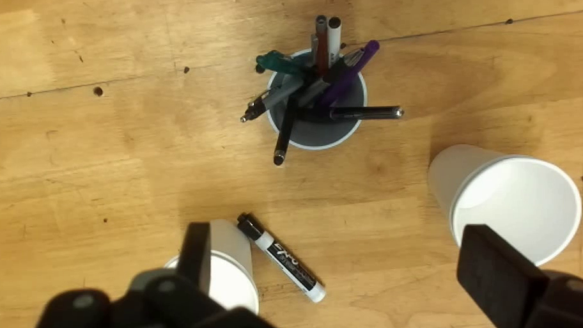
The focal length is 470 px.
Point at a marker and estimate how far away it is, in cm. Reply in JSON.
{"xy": [250, 228], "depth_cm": 47.0}
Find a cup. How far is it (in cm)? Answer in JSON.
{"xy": [506, 191], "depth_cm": 42.0}
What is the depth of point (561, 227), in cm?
35.2
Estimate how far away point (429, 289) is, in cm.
49.2
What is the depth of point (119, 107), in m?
0.462
